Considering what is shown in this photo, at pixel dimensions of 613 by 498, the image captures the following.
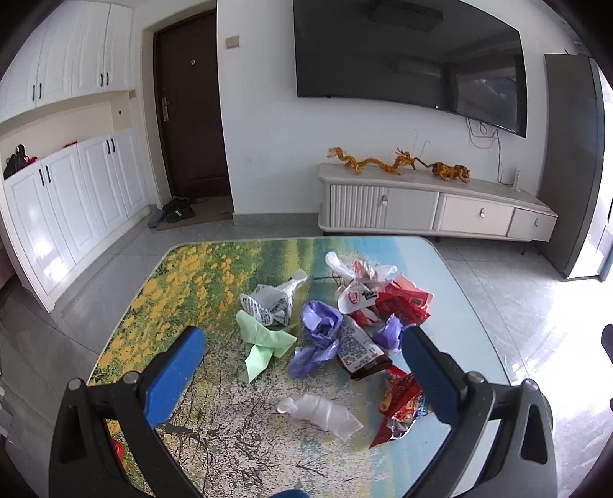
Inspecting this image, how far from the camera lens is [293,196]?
1.45m

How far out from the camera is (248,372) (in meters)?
0.21

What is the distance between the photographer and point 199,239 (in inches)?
58.16

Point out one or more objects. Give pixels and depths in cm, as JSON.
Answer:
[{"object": "green paper", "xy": [263, 344], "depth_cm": 24.0}, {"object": "red foil bag", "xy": [397, 410], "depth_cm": 16.2}, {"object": "printed white wrapper", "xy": [270, 303], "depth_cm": 29.5}, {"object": "picture-printed table", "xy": [161, 306], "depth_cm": 33.7}, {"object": "dark packet", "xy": [359, 353], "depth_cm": 22.2}, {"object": "dark door", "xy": [191, 106], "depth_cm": 164.0}]

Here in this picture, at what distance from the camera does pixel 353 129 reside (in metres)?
1.16

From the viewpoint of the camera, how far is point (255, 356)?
0.23 m

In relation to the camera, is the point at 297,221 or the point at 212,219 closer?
the point at 297,221

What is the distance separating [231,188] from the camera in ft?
4.82

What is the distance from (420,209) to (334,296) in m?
1.00

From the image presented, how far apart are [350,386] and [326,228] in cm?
104.9

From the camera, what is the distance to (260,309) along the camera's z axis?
281 millimetres

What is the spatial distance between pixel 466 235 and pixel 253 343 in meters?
1.40

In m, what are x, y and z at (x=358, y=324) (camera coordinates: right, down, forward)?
(0.071, 0.085, 0.288)

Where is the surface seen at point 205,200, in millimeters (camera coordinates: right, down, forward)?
(-940, -548, 2077)

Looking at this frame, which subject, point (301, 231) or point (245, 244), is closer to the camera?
point (245, 244)

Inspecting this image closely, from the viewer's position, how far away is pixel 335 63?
35.72 inches

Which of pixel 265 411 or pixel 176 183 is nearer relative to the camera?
pixel 265 411

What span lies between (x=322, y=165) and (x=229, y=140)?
1.971 ft
